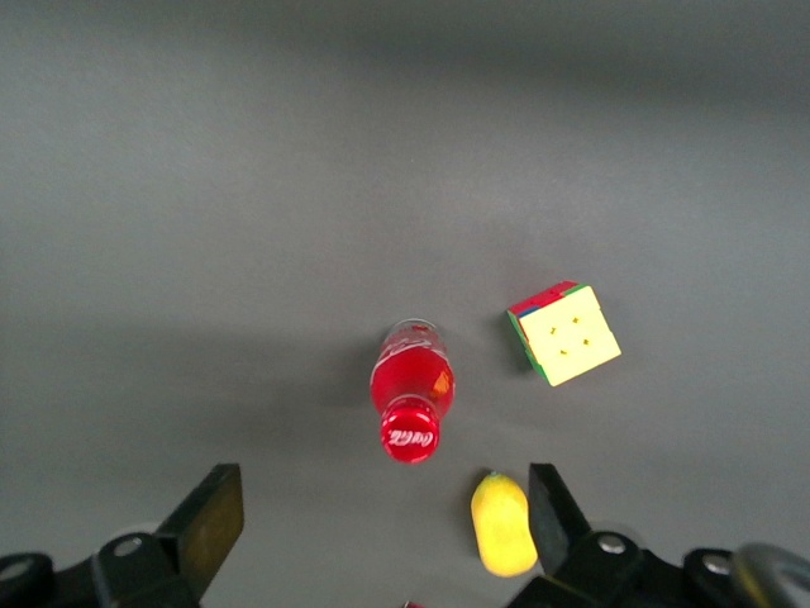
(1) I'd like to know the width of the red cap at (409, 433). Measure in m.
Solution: 0.027
